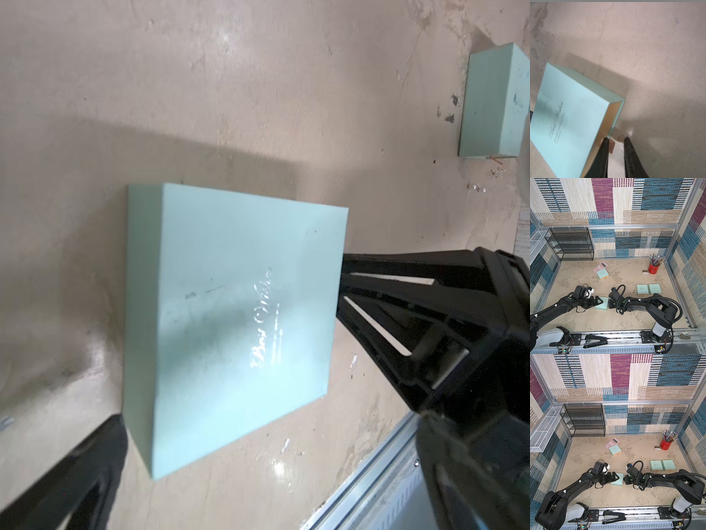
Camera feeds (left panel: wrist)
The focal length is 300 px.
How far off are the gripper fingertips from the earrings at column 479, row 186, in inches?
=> ~15.0 in
